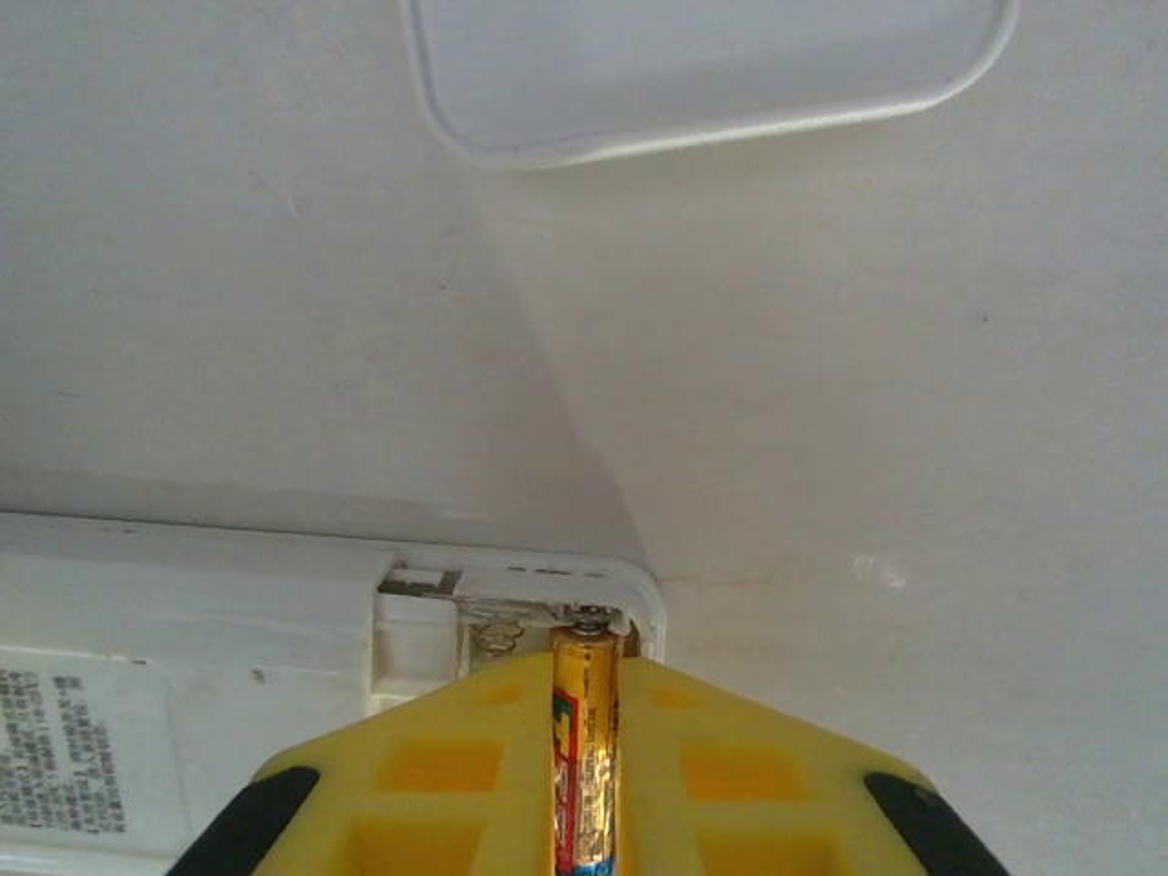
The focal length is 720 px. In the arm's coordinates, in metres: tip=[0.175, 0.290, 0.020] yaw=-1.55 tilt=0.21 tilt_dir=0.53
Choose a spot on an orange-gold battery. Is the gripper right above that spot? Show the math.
Orange-gold battery: at (584, 730)
Where the gripper would land: (590, 694)
Offset right in the image ≈ 0.000 m
Offset up in the image ≈ -0.001 m
Image right, in the arm's axes = (cos(yaw), sin(yaw)) = (cos(-1.55), sin(-1.55)) = (0.021, -1.000)
Image up, in the arm's axes = (-sin(yaw), cos(yaw)) = (1.000, 0.021)
Move = offset right · image right + offset up · image up = 0.000 · (0.021, -1.000) + (-0.001) · (1.000, 0.021) = (-0.001, 0.000) m
Goal = tip + move = (0.175, 0.290) + (-0.001, 0.000) = (0.174, 0.290) m
Length of the move = √((-0.001)² + 0.000²) = 0.001 m
Lined up (within 0.02 m)? 0.001 < 0.02, so yes
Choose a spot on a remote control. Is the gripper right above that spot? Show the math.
Remote control: at (201, 657)
Where the gripper would land: (590, 694)
Offset right in the image ≈ -0.047 m
Offset up in the image ≈ 0.008 m
Image right, in the arm's axes = (cos(yaw), sin(yaw)) = (cos(-1.55), sin(-1.55)) = (0.021, -1.000)
Image up, in the arm's axes = (-sin(yaw), cos(yaw)) = (1.000, 0.021)
Move = offset right · image right + offset up · image up = -0.047 · (0.021, -1.000) + 0.008 · (1.000, 0.021) = (0.007, 0.047) m
Goal = tip + move = (0.175, 0.290) + (0.007, 0.047) = (0.182, 0.337) m
Length of the move = √(0.007² + 0.047²) = 0.048 m
Lined up (within 0.02 m)? 0.048 ≥ 0.02, so no
